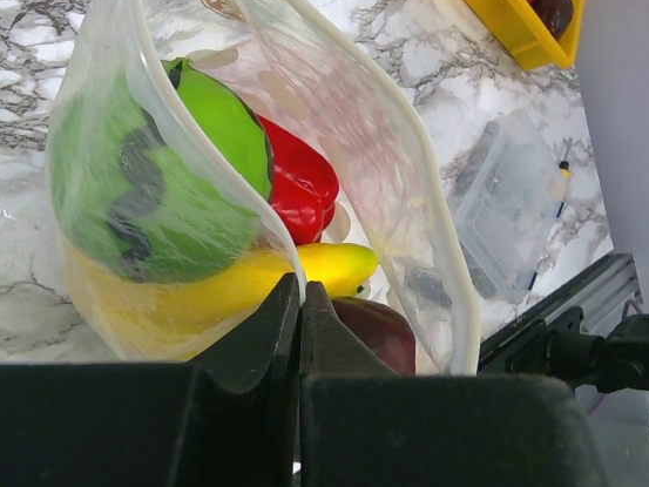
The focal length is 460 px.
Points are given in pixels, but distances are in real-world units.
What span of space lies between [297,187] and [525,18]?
1.630ft

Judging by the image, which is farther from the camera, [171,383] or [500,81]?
[500,81]

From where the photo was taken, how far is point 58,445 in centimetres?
3.1

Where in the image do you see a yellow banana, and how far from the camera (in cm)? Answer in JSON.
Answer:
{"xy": [335, 265], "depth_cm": 22.1}

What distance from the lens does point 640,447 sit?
29.95 inches

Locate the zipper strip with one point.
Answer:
(432, 171)

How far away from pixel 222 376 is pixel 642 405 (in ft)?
3.043

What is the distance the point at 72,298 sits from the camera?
0.905 feet

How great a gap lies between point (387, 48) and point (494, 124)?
0.637 ft

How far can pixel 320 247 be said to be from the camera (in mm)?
222

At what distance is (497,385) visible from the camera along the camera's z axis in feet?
0.112

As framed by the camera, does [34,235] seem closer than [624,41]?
Yes

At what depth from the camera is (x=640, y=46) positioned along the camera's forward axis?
0.691m

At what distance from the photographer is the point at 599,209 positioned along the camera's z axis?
75.4 centimetres

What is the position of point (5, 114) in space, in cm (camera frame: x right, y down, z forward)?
(-19.6, -7.9, 27.5)

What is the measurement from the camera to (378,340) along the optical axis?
189 mm

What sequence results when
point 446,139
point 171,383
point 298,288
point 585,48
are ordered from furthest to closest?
point 585,48 → point 446,139 → point 298,288 → point 171,383

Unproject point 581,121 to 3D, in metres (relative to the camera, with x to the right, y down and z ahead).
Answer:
(0.416, -0.198, 0.739)

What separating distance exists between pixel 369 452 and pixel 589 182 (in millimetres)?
835
